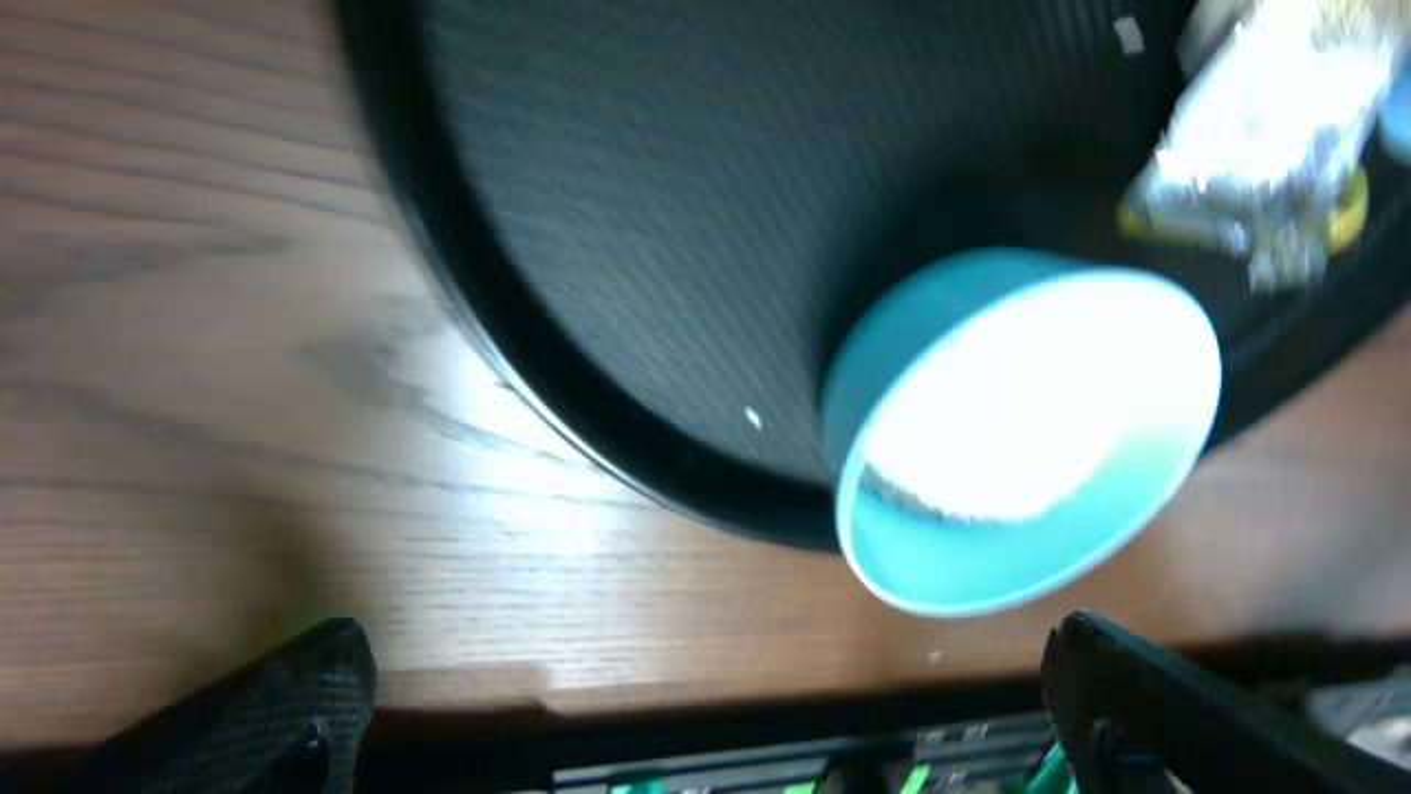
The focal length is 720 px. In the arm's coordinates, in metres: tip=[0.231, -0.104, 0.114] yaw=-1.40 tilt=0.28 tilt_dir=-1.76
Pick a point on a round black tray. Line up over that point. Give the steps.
Round black tray: pixel (684, 168)
Where the gripper would land: (593, 293)
Gap right in the picture ≈ 0.026 m
Gap up in the picture ≈ 0.032 m
Picture right, in the arm's axes = (cos(yaw), sin(yaw)) = (cos(-1.40), sin(-1.40)) = (0.170, -0.985)
Picture up, in the arm's axes = (-sin(yaw), cos(yaw)) = (0.985, 0.170)
Move = gap right * picture right + gap up * picture up = 0.026 * (0.170, -0.985) + 0.032 * (0.985, 0.170) = (0.036, -0.020) m
New position = tip + move = (0.231, -0.104) + (0.036, -0.020) = (0.267, -0.124) m
Distance to move = sqrt(0.036^2 + (-0.020)^2) = 0.041 m
Lined up already (within 0.02 m)? 0.041 >= 0.02, so no
